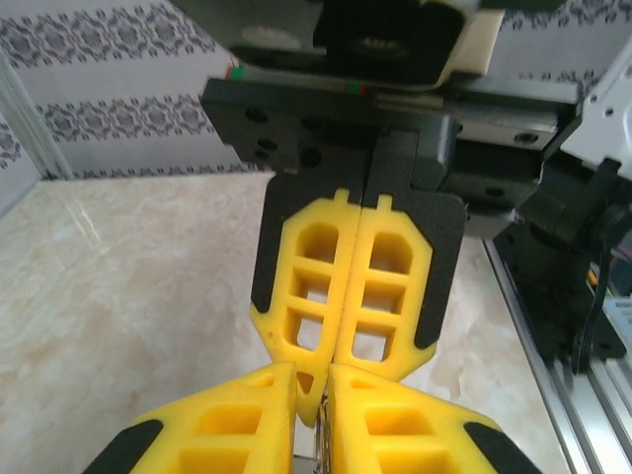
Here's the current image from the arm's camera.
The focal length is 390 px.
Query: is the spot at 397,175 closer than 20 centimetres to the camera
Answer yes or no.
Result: yes
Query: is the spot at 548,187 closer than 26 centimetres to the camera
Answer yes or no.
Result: no
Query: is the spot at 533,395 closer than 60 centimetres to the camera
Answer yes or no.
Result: yes
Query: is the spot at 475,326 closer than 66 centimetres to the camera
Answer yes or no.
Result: yes
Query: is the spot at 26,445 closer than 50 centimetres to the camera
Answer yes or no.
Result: yes
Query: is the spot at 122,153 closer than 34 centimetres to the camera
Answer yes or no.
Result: no
